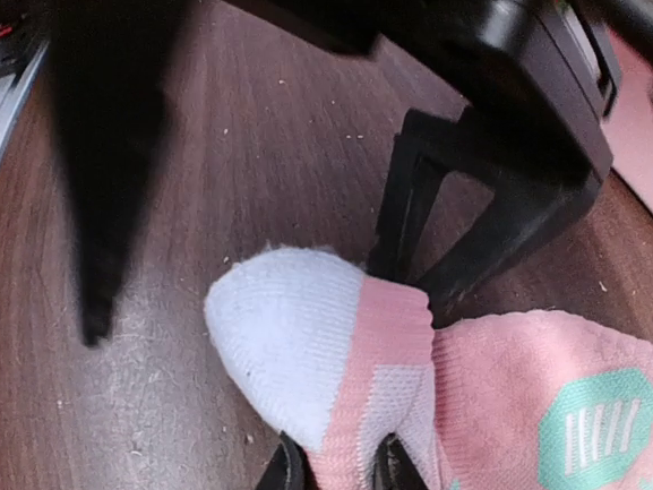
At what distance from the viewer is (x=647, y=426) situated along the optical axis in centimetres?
9.0

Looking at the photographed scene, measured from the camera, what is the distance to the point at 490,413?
4.13 inches

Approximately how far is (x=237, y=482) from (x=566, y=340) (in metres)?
0.116

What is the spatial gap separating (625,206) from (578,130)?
6.61 inches

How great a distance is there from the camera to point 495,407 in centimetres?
10.5

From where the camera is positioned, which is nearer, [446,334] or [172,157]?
[446,334]

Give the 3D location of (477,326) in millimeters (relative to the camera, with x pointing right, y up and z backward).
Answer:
(50, -27, -120)

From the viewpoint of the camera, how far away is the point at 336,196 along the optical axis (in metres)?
0.158

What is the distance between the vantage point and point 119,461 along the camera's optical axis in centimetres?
9.7

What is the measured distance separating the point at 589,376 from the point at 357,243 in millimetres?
98

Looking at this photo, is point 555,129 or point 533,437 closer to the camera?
point 555,129

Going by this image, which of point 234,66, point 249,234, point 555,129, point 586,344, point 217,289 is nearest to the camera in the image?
point 555,129

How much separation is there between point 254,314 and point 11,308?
12.0 cm

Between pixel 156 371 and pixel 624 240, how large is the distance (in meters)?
0.225

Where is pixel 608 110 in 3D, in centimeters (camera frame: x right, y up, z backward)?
(7.2, 3.5, -7.6)

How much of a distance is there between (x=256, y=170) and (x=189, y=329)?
0.074 m

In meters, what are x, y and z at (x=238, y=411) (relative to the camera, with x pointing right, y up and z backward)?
(-0.028, -0.052, -0.111)

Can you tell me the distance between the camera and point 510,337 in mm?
115

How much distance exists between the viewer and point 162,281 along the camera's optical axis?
0.132 m

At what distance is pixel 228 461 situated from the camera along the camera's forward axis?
0.337 feet

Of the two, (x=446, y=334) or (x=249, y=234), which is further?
(x=249, y=234)

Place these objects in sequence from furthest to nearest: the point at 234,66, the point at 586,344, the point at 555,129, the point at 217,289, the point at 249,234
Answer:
1. the point at 234,66
2. the point at 249,234
3. the point at 586,344
4. the point at 217,289
5. the point at 555,129

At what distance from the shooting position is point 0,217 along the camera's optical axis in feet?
0.451
